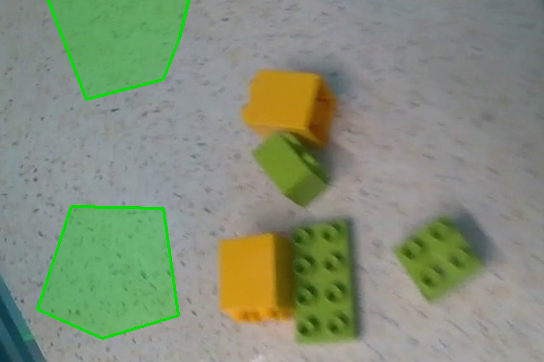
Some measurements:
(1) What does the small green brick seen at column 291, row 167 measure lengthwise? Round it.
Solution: 4 centimetres
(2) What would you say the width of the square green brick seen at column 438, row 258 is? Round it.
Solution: 3 centimetres
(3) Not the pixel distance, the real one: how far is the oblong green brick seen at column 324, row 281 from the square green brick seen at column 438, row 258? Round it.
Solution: 6 centimetres
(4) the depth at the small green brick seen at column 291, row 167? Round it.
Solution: 26 centimetres
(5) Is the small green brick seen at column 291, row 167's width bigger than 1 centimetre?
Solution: yes
